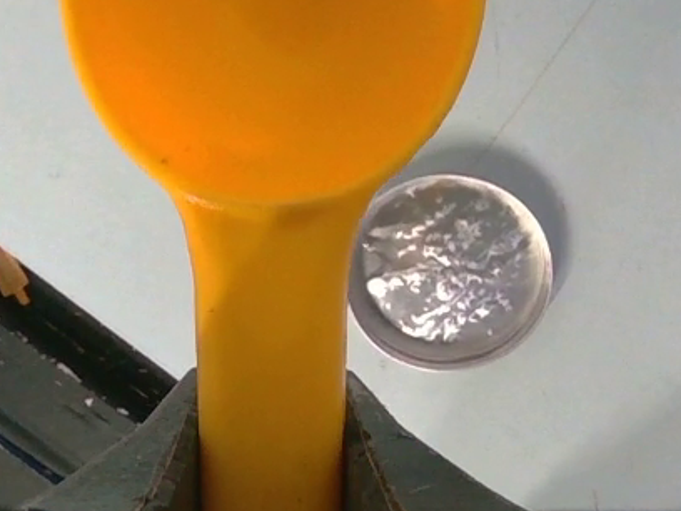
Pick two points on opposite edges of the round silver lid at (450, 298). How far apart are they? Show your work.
Actual size ~ 8.5 cm
Edges: (450, 174), (450, 368)
Size in pixels = 368 - 174 = 194 px
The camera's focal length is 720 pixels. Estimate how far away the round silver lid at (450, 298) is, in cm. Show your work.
Depth = focal length * actual size / size in pixels = 720 * 8.5 / 194 = 31.5 cm
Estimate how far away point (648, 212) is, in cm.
29.1
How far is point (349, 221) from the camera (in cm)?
10.3
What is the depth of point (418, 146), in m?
0.10
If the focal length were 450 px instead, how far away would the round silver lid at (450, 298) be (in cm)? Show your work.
Depth = focal length * actual size / size in pixels = 450 * 8.5 / 194 = 19.7 cm
